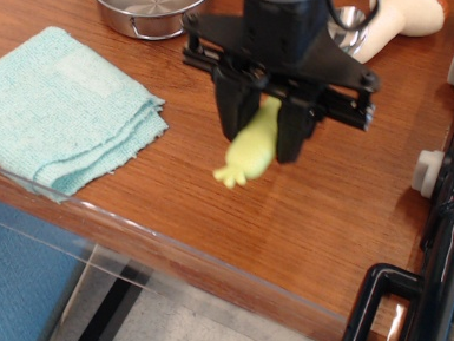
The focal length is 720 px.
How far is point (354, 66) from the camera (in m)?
0.335
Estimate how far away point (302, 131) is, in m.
0.351
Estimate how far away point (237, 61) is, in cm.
35.7
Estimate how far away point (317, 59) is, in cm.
33.9
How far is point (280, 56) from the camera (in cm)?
33.1
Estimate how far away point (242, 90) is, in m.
0.360
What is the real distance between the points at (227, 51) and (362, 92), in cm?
7.1
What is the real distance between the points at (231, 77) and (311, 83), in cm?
4.0
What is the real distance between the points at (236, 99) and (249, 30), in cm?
4.5
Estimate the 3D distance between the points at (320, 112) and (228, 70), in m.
0.050
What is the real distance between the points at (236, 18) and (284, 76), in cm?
3.8
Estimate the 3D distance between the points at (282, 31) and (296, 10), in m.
0.015
